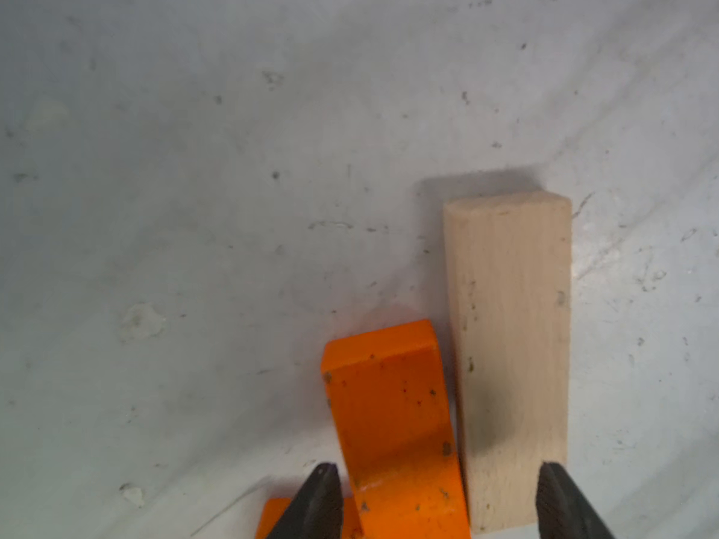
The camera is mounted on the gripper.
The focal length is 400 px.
Say how far point x=0, y=389 is from the plain wooden block at x=510, y=339. Use inches. Number only.
4.9
How far does point x=378, y=179 lie from the point of view of this shot? Use inches. Number only.
3.9
What distance is the orange block at x=395, y=420 from the camera at? Use inches. Number only.
4.1
Which would the camera see as farther away: point x=619, y=71 or point x=0, y=389?
point x=0, y=389
Now determine: point x=695, y=388 or point x=181, y=51, which is farther from the camera?
point x=695, y=388
